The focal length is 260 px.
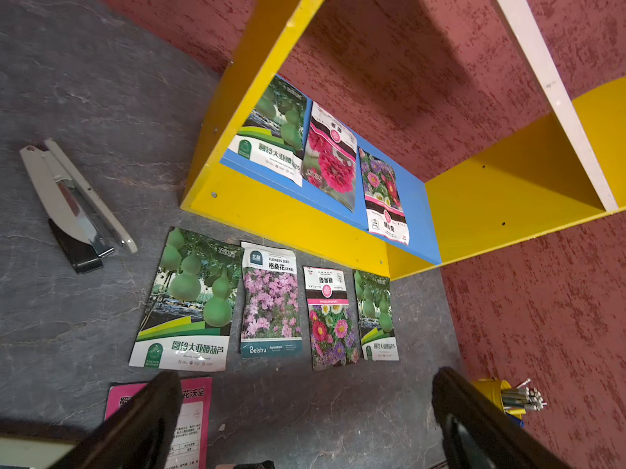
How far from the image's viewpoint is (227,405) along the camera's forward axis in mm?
348

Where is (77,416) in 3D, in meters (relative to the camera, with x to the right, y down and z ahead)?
(-0.237, 0.172, 0.259)

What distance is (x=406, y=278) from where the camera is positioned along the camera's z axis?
731 mm

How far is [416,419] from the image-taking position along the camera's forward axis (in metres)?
0.568

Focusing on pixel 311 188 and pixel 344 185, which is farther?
pixel 344 185

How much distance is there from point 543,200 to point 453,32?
343mm

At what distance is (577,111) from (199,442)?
737mm

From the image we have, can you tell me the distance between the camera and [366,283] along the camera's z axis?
610mm

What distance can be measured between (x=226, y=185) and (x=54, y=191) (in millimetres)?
218

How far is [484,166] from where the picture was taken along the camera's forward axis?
558 mm

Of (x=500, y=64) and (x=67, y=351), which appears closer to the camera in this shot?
(x=67, y=351)

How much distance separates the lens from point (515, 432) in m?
0.066

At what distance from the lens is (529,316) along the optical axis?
726mm

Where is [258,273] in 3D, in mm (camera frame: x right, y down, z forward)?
(-91, 61, 439)

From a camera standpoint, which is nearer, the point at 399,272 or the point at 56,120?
the point at 56,120

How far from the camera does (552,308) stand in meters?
0.694

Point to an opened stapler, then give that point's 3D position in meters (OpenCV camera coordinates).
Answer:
[75, 203], at (-0.273, -0.033, 0.295)

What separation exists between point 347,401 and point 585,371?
0.589 m
